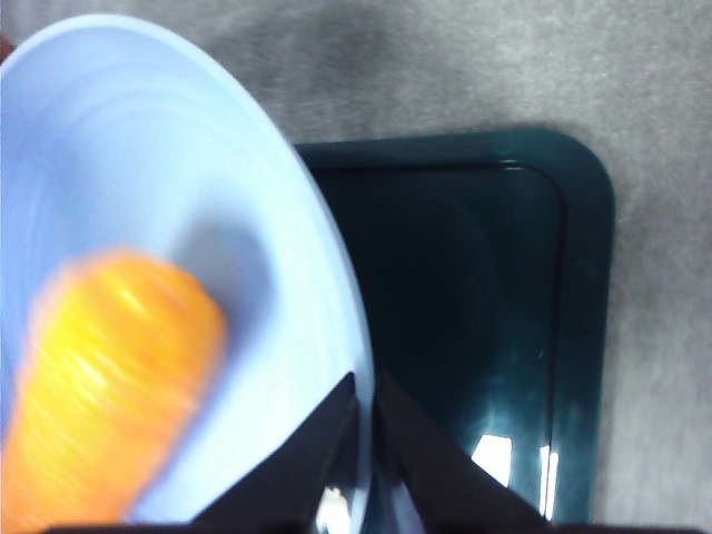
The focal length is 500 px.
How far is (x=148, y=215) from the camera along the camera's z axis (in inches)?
7.00

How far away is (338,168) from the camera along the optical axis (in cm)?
18.3

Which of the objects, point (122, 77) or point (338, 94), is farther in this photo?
point (338, 94)

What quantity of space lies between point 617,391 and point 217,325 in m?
0.122

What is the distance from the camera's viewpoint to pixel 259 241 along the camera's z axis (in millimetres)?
150

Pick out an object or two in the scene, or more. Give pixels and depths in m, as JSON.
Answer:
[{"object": "orange-yellow corn", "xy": [106, 384], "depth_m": 0.136}, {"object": "light-blue plate", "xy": [135, 134], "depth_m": 0.168}, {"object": "black tray", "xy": [478, 289], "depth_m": 0.159}]

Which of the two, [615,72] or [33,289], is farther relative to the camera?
[33,289]

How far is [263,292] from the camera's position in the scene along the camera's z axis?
151mm

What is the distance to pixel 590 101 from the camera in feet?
0.491

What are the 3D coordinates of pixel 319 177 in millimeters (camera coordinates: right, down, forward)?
(-17, -33, 187)

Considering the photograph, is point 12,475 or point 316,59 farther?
point 316,59

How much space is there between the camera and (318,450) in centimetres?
8.3

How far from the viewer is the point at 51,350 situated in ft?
0.437

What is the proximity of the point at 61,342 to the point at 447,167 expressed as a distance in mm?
123

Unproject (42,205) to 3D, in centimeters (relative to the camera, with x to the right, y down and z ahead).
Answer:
(-12.8, -2.4, 20.1)

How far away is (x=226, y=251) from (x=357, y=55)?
8.8 centimetres

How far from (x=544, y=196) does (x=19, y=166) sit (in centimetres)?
19.2

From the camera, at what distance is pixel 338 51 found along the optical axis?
190 mm
